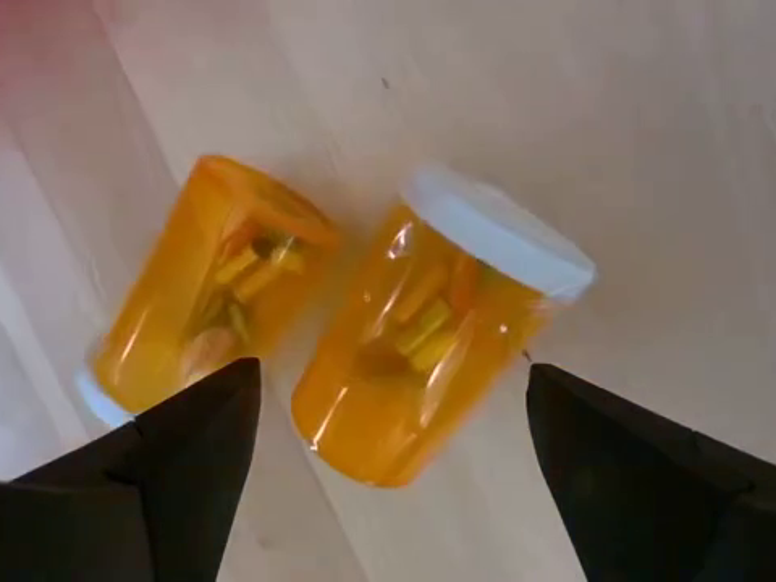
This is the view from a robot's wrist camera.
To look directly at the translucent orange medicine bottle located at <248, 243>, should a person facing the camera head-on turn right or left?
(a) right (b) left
(a) right
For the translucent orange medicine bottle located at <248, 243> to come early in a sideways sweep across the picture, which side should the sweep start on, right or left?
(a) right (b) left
(b) left
